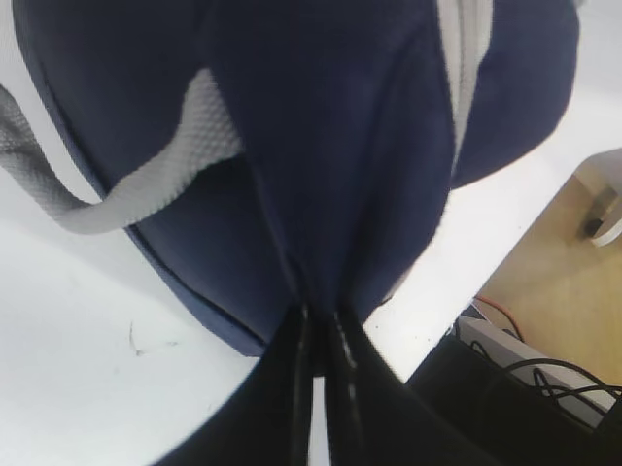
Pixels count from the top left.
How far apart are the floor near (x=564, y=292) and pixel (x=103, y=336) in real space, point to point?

121.8 cm.

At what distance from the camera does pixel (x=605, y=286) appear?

126.6 cm.

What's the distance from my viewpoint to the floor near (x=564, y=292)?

123.1 cm.

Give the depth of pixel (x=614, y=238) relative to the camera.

124.7 cm.

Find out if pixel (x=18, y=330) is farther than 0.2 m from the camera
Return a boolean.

True

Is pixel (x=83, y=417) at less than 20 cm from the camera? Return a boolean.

False

